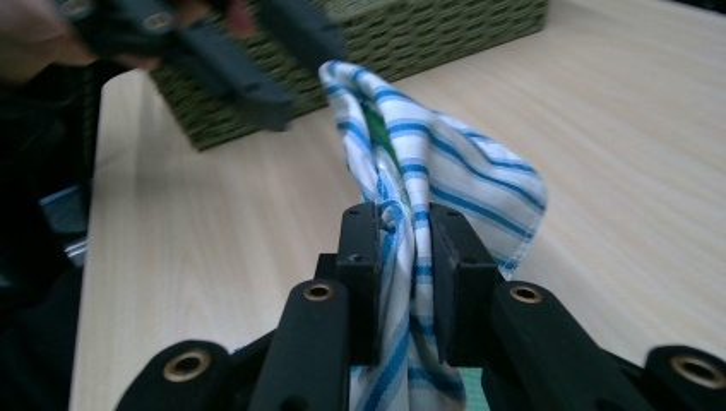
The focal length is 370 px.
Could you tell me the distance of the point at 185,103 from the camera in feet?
0.982

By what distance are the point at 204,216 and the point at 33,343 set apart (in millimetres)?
173

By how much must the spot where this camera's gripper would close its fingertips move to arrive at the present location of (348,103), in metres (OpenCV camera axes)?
(-0.013, -0.040, 0.011)

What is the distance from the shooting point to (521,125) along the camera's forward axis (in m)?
0.293

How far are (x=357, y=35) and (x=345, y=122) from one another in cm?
23.4

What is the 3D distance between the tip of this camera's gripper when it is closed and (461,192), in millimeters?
31

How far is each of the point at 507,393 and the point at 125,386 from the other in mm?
213

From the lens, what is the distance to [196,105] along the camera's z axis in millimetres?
303

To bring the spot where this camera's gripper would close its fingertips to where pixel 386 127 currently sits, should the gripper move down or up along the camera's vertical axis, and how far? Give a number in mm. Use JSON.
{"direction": "up", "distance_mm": 30}

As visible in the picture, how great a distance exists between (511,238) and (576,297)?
0.271ft

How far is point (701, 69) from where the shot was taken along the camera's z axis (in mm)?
308

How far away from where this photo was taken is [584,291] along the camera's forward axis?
0.195m

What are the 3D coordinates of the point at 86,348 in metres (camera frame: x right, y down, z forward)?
(-0.162, 0.084, 0.216)

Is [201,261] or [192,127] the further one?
[192,127]

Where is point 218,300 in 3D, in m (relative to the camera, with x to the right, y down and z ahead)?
(-0.087, 0.058, 0.225)

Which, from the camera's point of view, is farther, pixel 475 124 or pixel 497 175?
pixel 475 124

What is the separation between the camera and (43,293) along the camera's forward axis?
1.198ft

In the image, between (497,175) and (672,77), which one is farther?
(672,77)

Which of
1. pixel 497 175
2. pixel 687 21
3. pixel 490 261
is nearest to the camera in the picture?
pixel 490 261

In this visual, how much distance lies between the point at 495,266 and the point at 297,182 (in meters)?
0.229

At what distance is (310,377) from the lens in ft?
0.164

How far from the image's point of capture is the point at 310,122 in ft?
1.110

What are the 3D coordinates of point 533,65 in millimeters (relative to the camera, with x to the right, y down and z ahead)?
(161, -131, 349)

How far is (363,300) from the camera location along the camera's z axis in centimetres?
7.5

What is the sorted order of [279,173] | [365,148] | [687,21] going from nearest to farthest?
[365,148]
[279,173]
[687,21]

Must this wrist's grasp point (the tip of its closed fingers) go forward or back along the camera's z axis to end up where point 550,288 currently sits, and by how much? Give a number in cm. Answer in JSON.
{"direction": "forward", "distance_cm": 8.6}
